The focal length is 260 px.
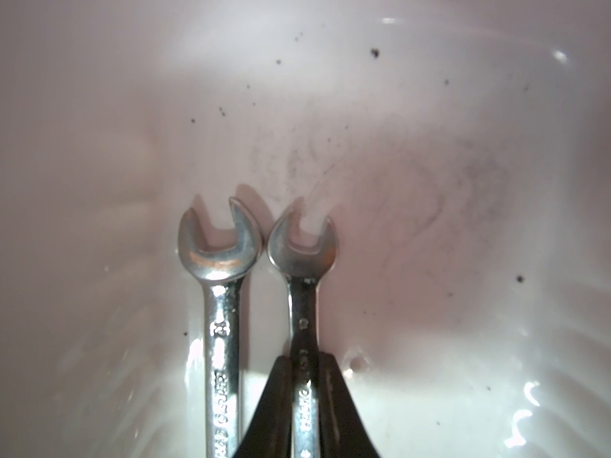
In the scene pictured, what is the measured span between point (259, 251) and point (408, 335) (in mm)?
64

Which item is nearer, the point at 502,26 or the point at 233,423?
the point at 502,26

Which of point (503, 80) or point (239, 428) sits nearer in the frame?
point (503, 80)

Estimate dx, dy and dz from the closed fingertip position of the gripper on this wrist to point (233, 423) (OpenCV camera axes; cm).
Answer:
(-2.7, 1.9, 0.2)

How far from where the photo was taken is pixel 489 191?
86mm

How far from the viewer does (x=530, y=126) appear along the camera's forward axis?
0.267 ft

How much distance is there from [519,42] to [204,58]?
9.3 cm

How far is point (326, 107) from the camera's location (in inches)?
3.14

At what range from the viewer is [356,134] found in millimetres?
82

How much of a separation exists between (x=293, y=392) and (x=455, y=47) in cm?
11.6

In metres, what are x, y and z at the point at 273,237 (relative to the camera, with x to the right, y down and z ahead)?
(-0.011, 0.003, 0.086)

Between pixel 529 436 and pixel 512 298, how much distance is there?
0.169ft

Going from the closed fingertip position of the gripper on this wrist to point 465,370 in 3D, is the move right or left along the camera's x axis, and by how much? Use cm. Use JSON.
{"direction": "right", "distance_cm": 6.4}

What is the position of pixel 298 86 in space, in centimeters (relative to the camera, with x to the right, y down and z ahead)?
(-0.2, -4.1, 7.8)

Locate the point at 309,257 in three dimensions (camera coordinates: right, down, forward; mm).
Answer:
(1, 9, 87)

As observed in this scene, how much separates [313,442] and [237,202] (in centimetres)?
8.4

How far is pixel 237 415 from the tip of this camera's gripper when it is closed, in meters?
0.030

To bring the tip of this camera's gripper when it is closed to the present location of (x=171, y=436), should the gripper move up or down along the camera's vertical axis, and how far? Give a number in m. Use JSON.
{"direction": "down", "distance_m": 0.028}

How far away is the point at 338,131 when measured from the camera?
81 mm

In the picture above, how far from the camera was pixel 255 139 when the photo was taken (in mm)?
81

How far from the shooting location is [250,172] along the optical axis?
0.083 metres

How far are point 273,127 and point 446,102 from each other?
0.054 m

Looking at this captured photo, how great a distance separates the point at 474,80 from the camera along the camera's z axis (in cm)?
7.8

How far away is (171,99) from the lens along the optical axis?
75 mm
